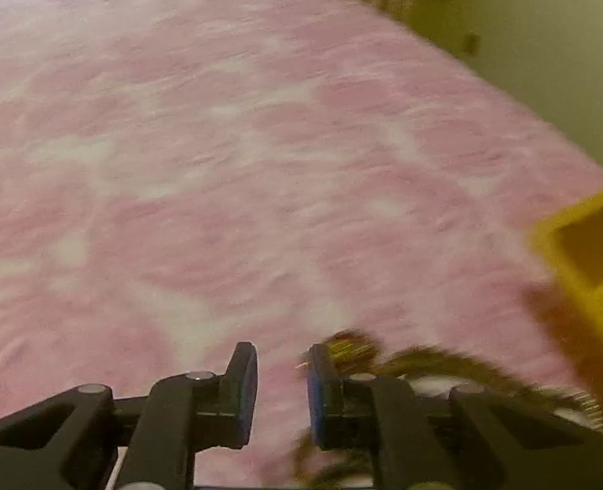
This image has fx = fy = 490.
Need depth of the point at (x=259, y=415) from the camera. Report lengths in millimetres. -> 222 mm.
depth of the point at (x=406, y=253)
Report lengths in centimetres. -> 33.4 cm.
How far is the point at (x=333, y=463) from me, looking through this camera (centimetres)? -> 20.4 cm.
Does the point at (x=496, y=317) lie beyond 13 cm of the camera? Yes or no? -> Yes.
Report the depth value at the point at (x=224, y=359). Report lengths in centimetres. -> 24.6 cm.
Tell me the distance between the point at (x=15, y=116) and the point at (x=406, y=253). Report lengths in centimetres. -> 41.3 cm.
